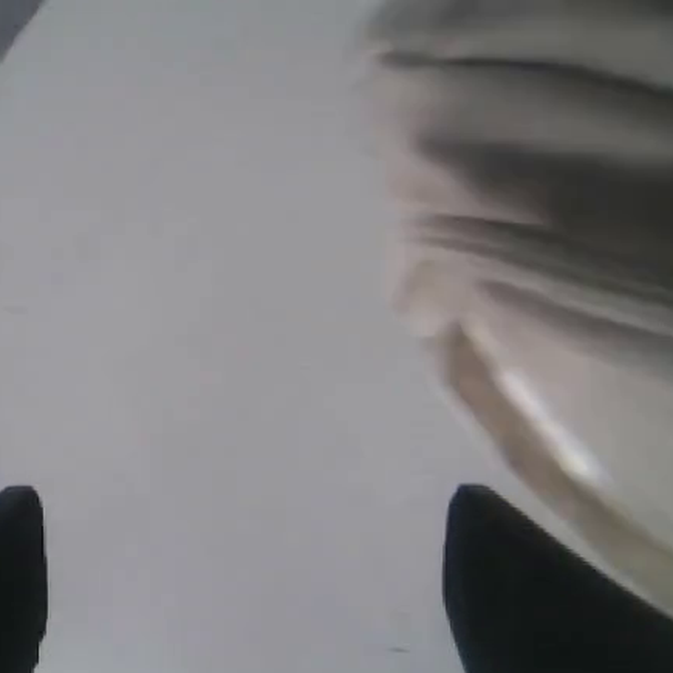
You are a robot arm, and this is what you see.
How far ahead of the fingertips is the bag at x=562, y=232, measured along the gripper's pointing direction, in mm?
178 mm.
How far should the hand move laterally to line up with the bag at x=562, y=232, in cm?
Right by 11.9 cm.
